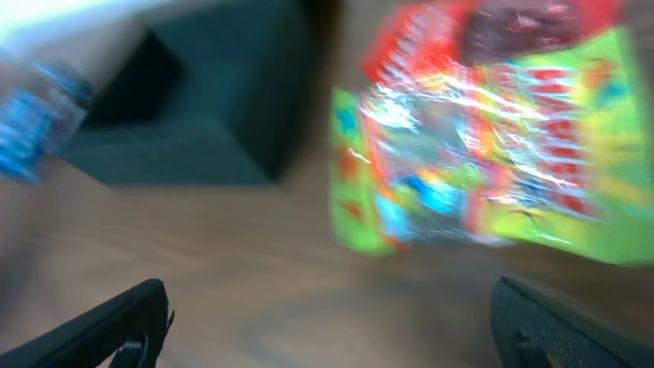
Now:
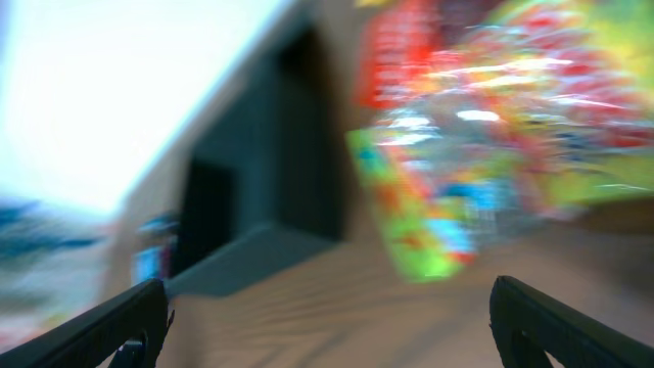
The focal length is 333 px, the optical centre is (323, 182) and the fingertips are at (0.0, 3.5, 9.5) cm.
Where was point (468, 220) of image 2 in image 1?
[414, 213]
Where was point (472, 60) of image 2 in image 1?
[480, 83]
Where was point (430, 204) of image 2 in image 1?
[386, 186]
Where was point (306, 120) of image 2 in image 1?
[301, 56]
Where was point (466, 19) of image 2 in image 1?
[492, 48]
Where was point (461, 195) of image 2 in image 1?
[416, 189]
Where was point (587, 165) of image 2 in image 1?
[534, 209]
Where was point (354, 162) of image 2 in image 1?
[330, 117]
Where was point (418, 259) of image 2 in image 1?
[357, 228]
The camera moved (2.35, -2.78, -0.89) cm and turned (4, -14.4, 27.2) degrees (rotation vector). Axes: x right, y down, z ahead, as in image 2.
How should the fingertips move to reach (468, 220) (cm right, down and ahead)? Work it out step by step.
Same point in image 1: (414, 213)
Lens distortion: small
With the camera's turn undone = (414, 213) rotated by (-4, 14.4, -27.2) degrees = (521, 169)
Disparity in x = 521 - 468 = 53 px
Pixels from centre = 521 - 323 = 198 px
Depth = (focal length · move right - pixels from centre · move ahead) / disparity = (333 · 2.35 - 198 · (-0.89)) / 53 = (782.55 - (-176.22)) / 53 = 958.77 / 53 = 18.1 cm
Right of the camera = (x - centre x) · depth / focal length = (468 - 323) · 18.1 / 333 = 7.9 cm
Down from the camera = (y - centre y) · depth / focal length = (220 - 182) · 18.1 / 333 = 2.1 cm
From the fingertips = (right, down, depth) - fingertips = (7.9, 2.1, 18.1) - (0.0, 3.5, 9.5) = (7.9, -1.4, 8.6) cm
Is that point where the fingertips would close? no
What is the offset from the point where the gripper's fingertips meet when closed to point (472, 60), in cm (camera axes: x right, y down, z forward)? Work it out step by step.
Same point in image 1: (480, 83)
Lens distortion: small
With the camera's turn undone = (480, 83) rotated by (-4, 14.4, -27.2) degrees = (519, 7)
Disparity in y = 7 - 60 = -53 px
Pixels from centre = 7 - 182 = -175 px
Depth = (focal length · move down - pixels from centre · move ahead) / disparity = (333 · (-2.78) - (-175) · (-0.89)) / (-53) = (-925.74 - 155.75) / (-53) = -1081.49 / (-53) = 20.4 cm
Right of the camera = (x - centre x) · depth / focal length = (472 - 323) · 20.4 / 333 = 9.1 cm
Down from the camera = (y - centre y) · depth / focal length = (60 - 182) · 20.4 / 333 = -7.5 cm
From the fingertips = (right, down, depth) - fingertips = (9.1, -7.5, 20.4) - (0.0, 3.5, 9.5) = (9.1, -11.0, 10.9) cm
Is that point where the fingertips would close? no
